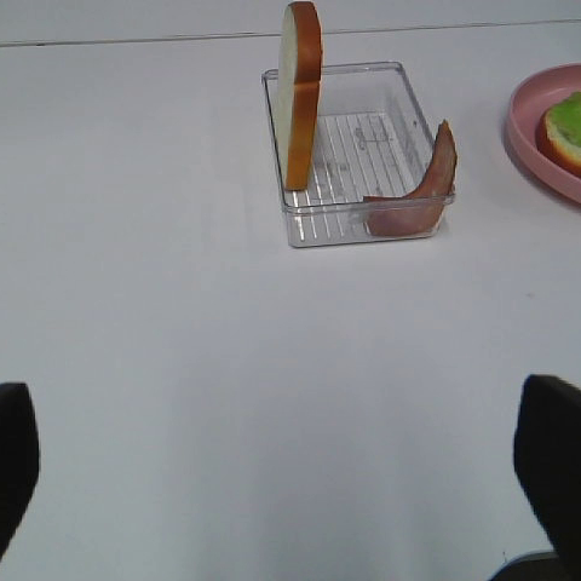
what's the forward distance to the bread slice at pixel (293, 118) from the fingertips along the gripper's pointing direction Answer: 37.9 centimeters.
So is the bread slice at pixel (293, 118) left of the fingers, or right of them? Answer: Right, I think.
